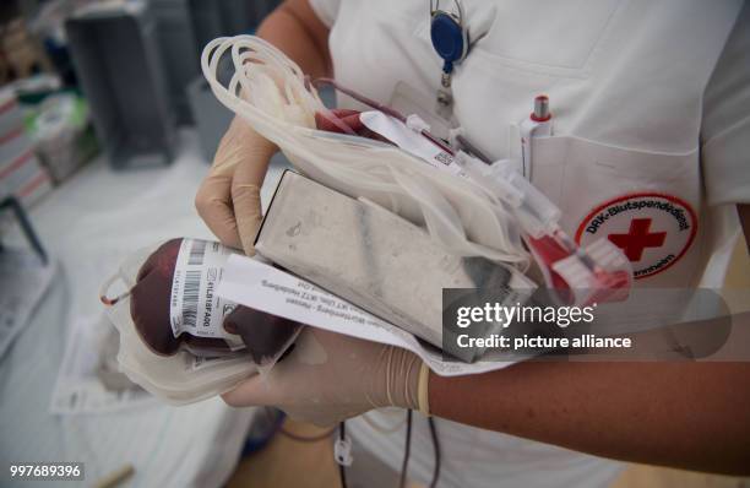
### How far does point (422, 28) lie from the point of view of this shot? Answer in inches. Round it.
20 in

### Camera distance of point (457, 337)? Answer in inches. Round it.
15 in

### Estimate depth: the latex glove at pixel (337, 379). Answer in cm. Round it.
45 cm

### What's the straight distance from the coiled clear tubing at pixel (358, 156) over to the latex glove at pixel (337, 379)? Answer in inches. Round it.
7 in

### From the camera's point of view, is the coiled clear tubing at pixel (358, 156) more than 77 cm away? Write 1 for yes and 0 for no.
0

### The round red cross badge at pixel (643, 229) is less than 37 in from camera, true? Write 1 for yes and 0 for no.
1

